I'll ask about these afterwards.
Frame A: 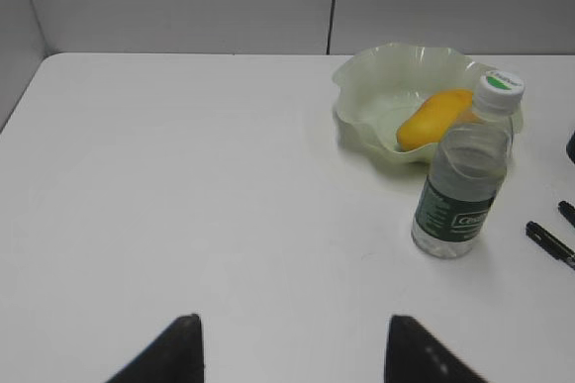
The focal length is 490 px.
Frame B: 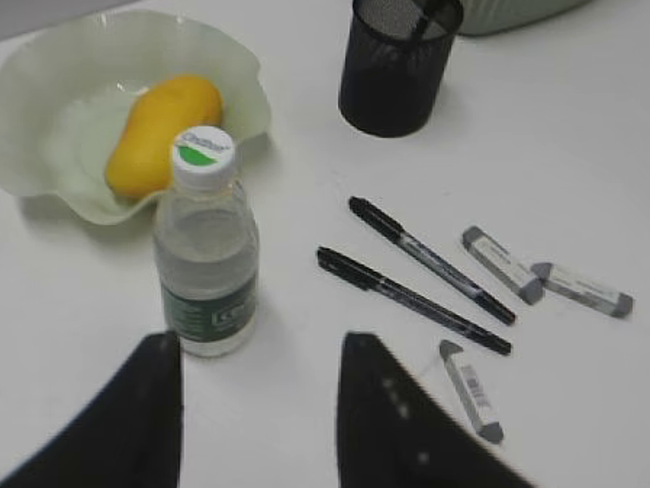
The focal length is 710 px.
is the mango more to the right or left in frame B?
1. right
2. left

2

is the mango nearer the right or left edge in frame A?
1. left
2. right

2

